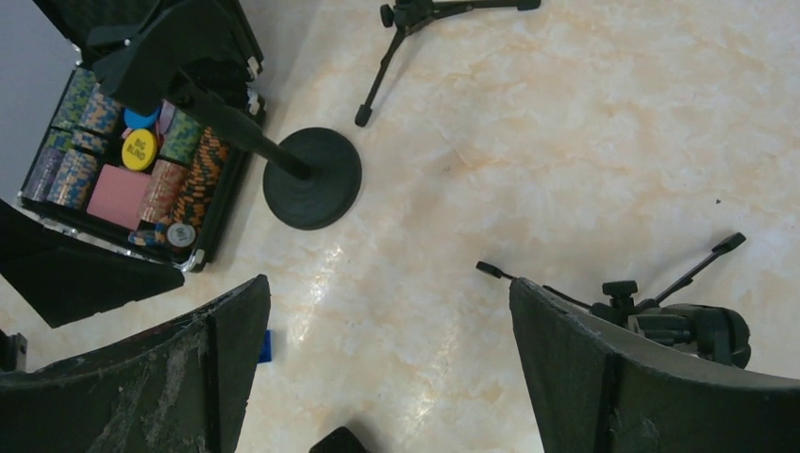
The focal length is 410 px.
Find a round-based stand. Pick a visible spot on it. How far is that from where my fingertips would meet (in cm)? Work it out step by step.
Where the fingertips would meet: at (389, 285), depth: about 14.9 cm
Round-based stand: at (309, 202), depth: about 40.9 cm
Forward = object depth - fingertip depth = 40.9 - 14.9 = 26.0 cm
Right of the fingertips: about -8.7 cm
Down from the fingertips: about -4.7 cm
Distance = sqrt(forward^2 + right^2 + down^2) = sqrt(26.0^2 + (-8.7)^2 + (-4.7)^2) = 27.8 cm
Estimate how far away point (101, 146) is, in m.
0.49
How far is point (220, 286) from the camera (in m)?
0.44
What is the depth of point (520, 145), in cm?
37.8
